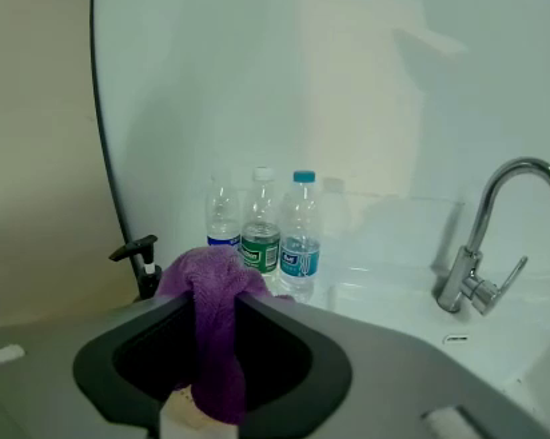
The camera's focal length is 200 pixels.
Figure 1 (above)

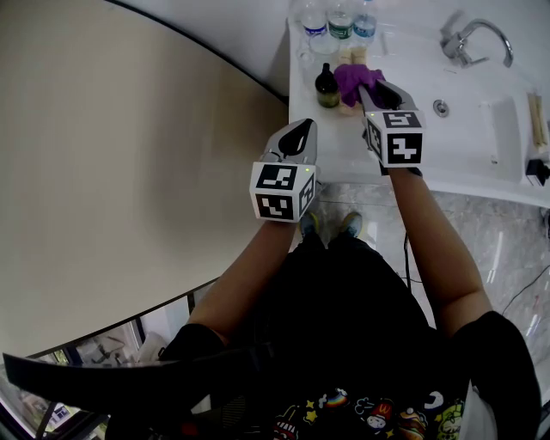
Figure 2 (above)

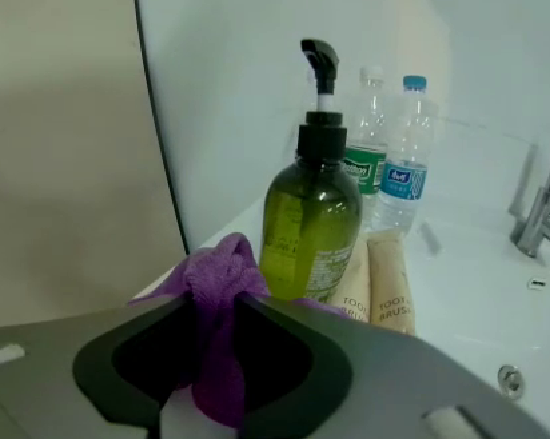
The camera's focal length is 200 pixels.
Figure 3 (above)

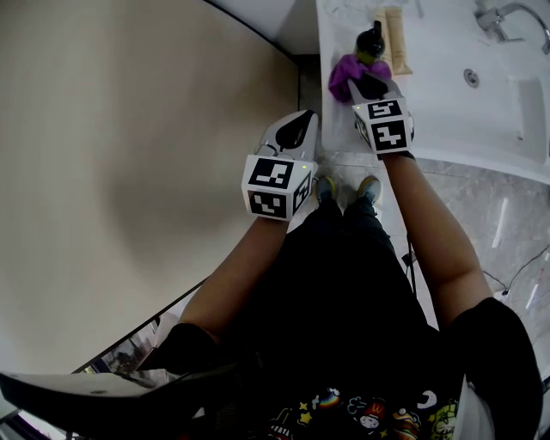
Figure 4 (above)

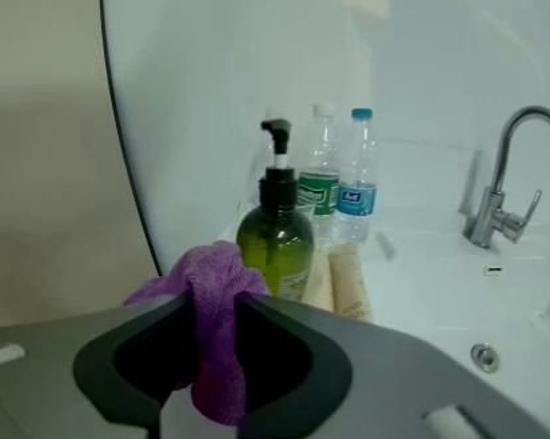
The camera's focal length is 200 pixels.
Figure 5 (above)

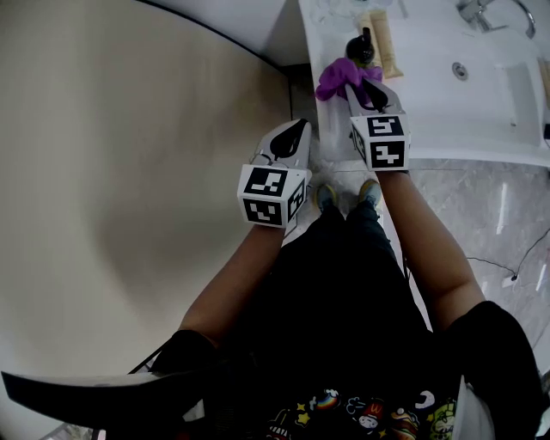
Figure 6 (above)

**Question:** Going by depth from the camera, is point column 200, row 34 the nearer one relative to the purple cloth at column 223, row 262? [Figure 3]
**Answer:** no

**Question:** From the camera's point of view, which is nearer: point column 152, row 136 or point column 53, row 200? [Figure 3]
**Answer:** Comparing point column 152, row 136 and point column 53, row 200, the smaller distance from the camera belongs to point column 53, row 200.

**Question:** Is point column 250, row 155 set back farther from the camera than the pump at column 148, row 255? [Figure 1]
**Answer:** yes

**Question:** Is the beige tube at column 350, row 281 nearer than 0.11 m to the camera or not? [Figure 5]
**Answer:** no

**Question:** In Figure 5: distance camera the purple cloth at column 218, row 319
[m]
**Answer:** The distance between the camera and the purple cloth at column 218, row 319 comes out to 0.099 m.

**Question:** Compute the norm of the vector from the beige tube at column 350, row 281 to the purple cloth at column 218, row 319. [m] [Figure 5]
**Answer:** Straight-line distance, the beige tube at column 350, row 281 to the purple cloth at column 218, row 319: 0.182 m.

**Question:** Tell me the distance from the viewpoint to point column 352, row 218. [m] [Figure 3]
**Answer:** Point column 352, row 218 has a depth from the camera of 0.112 m.

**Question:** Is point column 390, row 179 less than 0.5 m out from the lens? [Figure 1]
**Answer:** yes

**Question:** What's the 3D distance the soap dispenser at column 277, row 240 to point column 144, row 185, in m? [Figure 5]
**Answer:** The 3D distance between the soap dispenser at column 277, row 240 and point column 144, row 185 comes to 0.503 m.

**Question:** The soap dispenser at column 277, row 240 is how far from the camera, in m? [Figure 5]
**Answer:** The soap dispenser at column 277, row 240 has a depth from the camera of 0.139 m.

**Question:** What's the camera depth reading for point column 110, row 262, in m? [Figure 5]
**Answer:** The camera is separated from point column 110, row 262 by 0.402 m.

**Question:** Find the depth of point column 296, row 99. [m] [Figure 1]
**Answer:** The depth of point column 296, row 99 is 0.328 m.

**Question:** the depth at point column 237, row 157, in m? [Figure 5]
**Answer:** Point column 237, row 157 has a depth from the camera of 0.414 m.

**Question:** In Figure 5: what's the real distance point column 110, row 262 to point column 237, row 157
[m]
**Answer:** Measured in 3D, the distance from point column 110, row 262 to point column 237, row 157 is 0.420 m.

